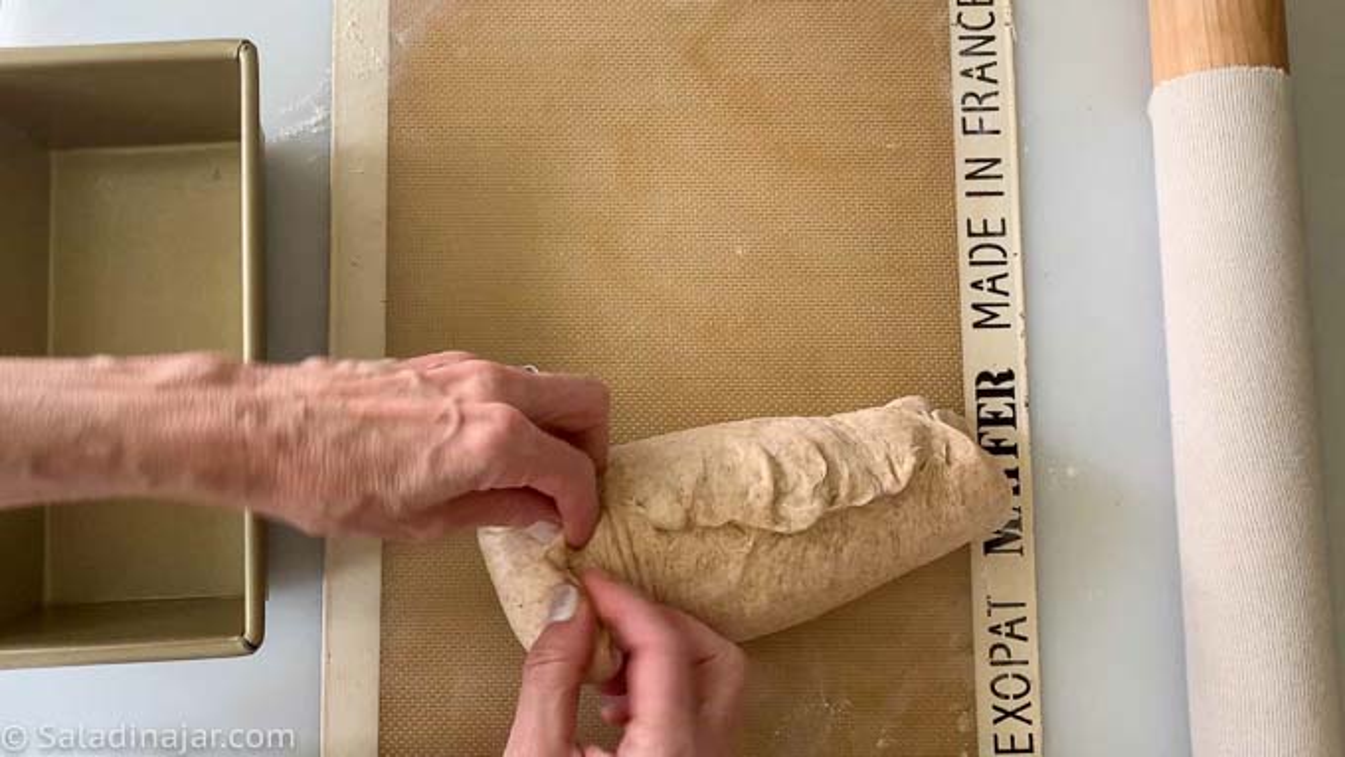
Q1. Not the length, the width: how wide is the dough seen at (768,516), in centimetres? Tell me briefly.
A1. The dough seen at (768,516) has a width of 8.3 cm.

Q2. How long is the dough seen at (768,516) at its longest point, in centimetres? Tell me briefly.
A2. A ruler laid along the dough seen at (768,516) would read about 21.0 cm.

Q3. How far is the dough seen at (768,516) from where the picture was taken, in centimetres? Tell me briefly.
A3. Relative to the camera, the dough seen at (768,516) sits at a depth of 68.6 cm.

